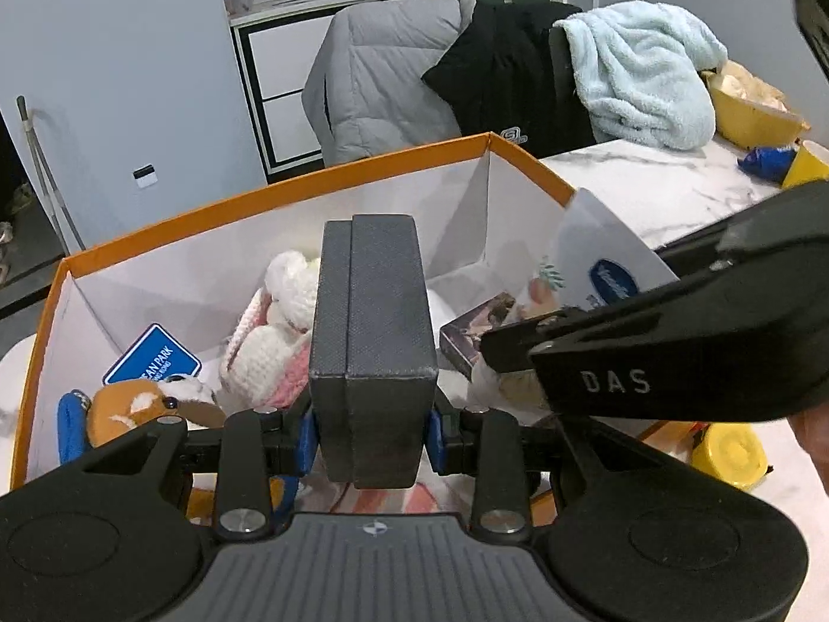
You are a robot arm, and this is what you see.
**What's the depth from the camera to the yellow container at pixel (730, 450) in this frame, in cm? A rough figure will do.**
Roughly 19 cm.

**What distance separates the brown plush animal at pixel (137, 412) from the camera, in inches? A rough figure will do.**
Roughly 5 in.

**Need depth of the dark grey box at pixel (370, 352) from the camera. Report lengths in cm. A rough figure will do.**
Roughly 11 cm.

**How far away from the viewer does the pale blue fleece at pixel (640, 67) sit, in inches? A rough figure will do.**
Roughly 19 in.

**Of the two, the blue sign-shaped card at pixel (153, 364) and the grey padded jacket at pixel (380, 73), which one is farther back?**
The grey padded jacket.

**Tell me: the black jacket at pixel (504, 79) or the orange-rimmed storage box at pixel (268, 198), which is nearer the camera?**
The orange-rimmed storage box.

